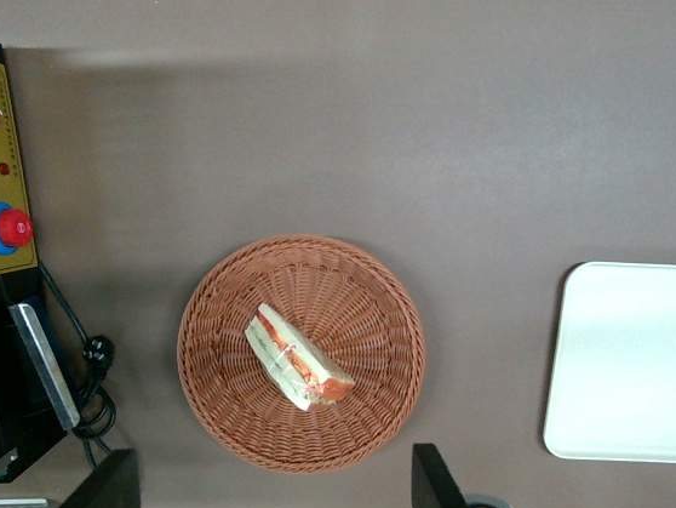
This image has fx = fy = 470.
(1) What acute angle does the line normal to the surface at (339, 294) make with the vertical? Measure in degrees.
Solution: 6 deg
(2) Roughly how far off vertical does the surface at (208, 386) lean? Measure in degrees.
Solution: 32 deg
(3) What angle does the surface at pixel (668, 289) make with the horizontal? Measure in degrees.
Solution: 1 deg
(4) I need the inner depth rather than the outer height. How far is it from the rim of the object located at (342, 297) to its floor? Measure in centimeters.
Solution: 4.4 centimetres
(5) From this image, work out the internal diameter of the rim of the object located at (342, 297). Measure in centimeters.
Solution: 27.7 centimetres
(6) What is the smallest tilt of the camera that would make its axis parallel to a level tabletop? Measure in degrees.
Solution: 85 deg
